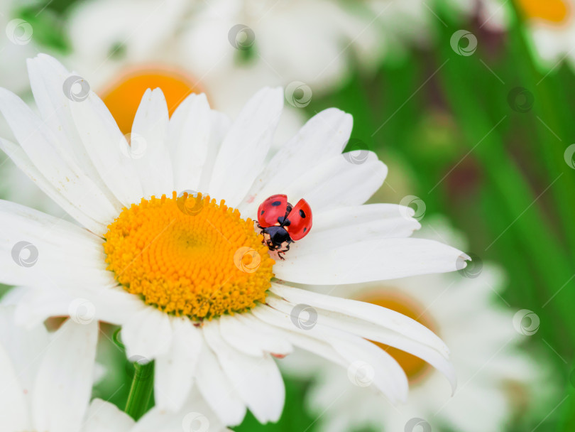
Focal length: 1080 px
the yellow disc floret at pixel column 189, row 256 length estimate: 2 centimetres
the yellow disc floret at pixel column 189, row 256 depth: 12 centimetres
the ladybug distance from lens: 13 centimetres
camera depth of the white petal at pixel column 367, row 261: 13 centimetres
